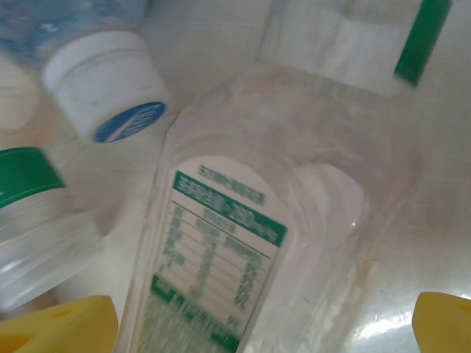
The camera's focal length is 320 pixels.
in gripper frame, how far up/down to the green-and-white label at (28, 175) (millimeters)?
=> 27 mm up
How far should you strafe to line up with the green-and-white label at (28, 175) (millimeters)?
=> 83 mm to the left
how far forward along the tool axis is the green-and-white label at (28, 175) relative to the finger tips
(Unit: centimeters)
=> ~3.5 cm
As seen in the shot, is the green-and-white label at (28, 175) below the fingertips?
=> no
